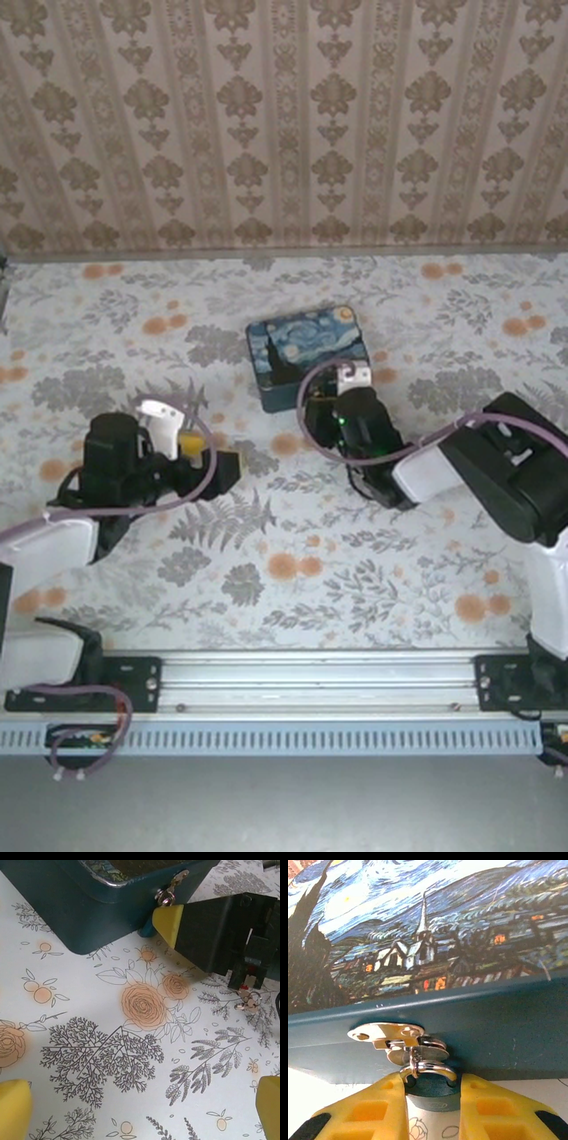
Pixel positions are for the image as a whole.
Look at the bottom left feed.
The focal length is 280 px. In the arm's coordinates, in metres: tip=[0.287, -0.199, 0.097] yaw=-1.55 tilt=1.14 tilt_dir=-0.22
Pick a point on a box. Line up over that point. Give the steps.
Box: at (53, 899)
Where the gripper would land: (69, 1128)
Offset right in the picture ≈ -0.043 m
Offset up in the picture ≈ 0.145 m
Picture right, in the arm's axes = (cos(yaw), sin(yaw)) = (cos(-1.55), sin(-1.55)) = (0.021, -1.000)
Picture up, in the arm's axes = (-sin(yaw), cos(yaw)) = (1.000, 0.021)
Move = offset right × picture right + offset up × picture up = -0.043 × (0.021, -1.000) + 0.145 × (1.000, 0.021) = (0.144, 0.046) m
Goal = tip + move = (0.287, -0.199) + (0.144, 0.046) = (0.431, -0.153) m
Length of the move = √(0.144² + 0.046²) = 0.151 m
Lined up already (within 0.02 m)? 0.151 ≥ 0.02, so no
